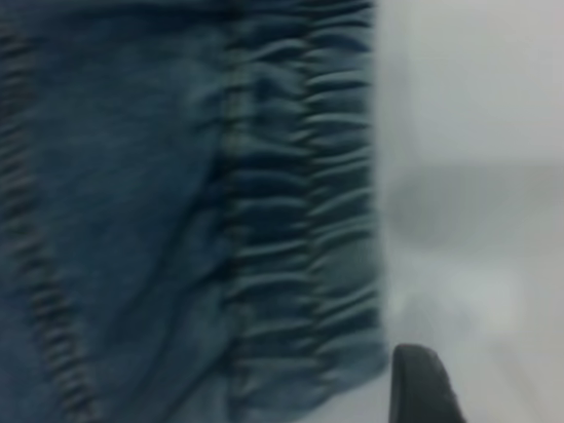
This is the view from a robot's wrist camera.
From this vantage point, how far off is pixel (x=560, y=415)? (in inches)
7.0 inches.
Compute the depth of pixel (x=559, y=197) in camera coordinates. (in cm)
18.1 centimeters.
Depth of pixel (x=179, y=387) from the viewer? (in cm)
18.2 centimeters.
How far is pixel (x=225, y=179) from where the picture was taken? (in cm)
18.4 centimeters.
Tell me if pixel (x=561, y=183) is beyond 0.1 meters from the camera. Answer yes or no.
Yes.
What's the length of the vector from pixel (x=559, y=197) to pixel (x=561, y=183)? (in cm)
0.4 centimeters.
